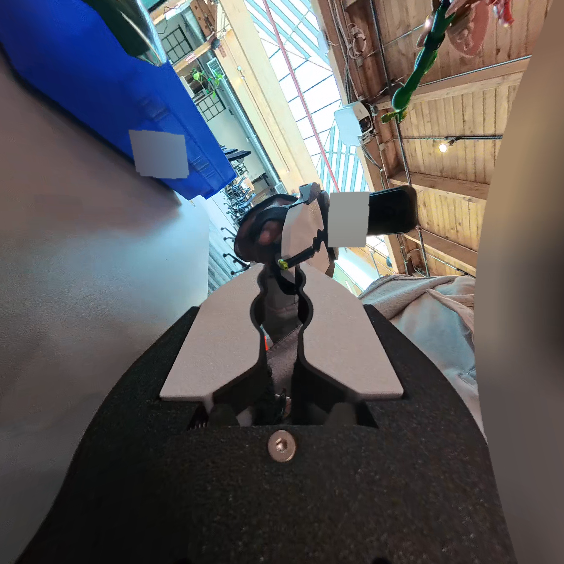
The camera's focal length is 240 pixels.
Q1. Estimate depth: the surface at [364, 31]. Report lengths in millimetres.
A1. Close to 3288 millimetres.

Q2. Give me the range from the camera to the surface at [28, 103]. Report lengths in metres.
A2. Somewhere near 0.182 metres.

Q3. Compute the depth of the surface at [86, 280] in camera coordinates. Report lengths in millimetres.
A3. About 134 millimetres from the camera.

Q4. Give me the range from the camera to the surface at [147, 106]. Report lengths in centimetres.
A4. Somewhere near 24.0 centimetres.

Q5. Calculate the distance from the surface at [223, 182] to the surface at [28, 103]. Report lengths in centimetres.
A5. About 25.6 centimetres.

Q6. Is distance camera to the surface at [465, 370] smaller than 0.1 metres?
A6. no

